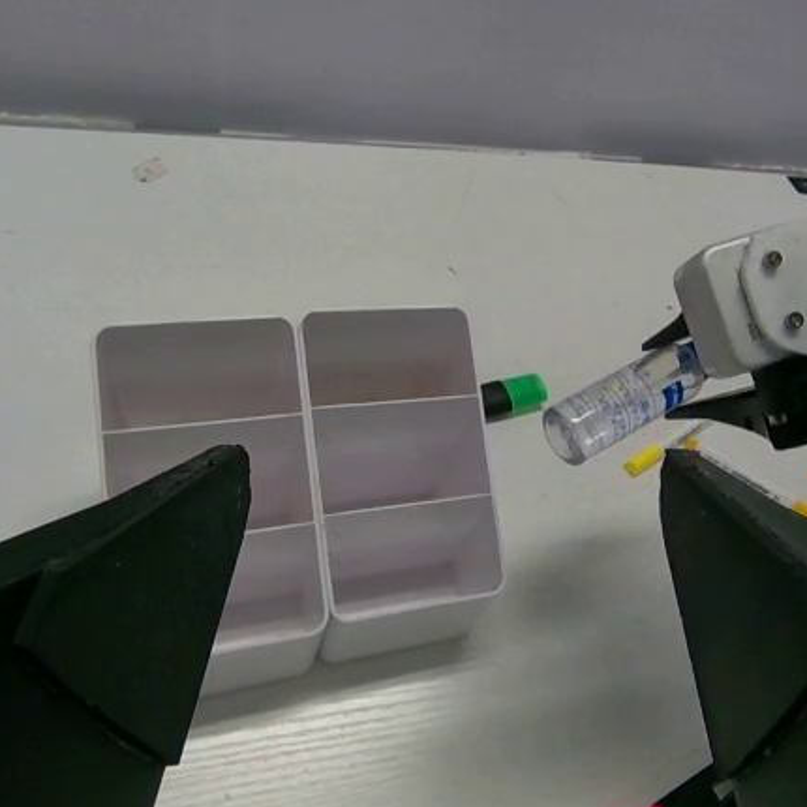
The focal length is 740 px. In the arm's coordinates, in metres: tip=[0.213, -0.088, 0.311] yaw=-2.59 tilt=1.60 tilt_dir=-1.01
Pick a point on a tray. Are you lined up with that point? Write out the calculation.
Tray: at (314, 468)
Going straight down, the gripper lands at: (299, 789)
Error right in the image ≈ -0.023 m (measured in the arm's xy plane; from this camera angle, the point appears right of the landing spot)
Error up in the image ≈ 0.123 m
Image right, in the arm's axes = (cos(yaw), sin(yaw)) = (cos(-2.59), sin(-2.59)) = (-0.852, -0.524)
Image up, in the arm's axes = (-sin(yaw), cos(yaw)) = (0.524, -0.852)
Move = error right × image right + error up × image up = -0.023 × (-0.852, -0.524) + 0.123 × (0.524, -0.852) = (0.084, -0.093) m
New position = tip + move = (0.213, -0.088) + (0.084, -0.093) = (0.297, -0.181) m
Distance to move = √(0.084² + (-0.093)²) = 0.125 m
Lined up (within 0.02 m)? 0.125 ≥ 0.02, so no
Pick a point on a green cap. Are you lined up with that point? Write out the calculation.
Green cap: at (517, 393)
Going straight down, the gripper lands at: (299, 789)
Error right in the image ≈ 0.114 m
Error up in the image ≈ 0.268 m
Image right, in the arm's axes = (cos(yaw), sin(yaw)) = (cos(-2.59), sin(-2.59)) = (-0.852, -0.524)
Image up, in the arm's axes = (-sin(yaw), cos(yaw)) = (0.524, -0.852)
Move = error right × image right + error up × image up = 0.114 × (-0.852, -0.524) + 0.268 × (0.524, -0.852) = (0.043, -0.288) m
New position = tip + move = (0.213, -0.088) + (0.043, -0.288) = (0.256, -0.376) m
Distance to move = √(0.043² + (-0.288)²) = 0.291 m
Lined up (within 0.02 m)? 0.291 ≥ 0.02, so no
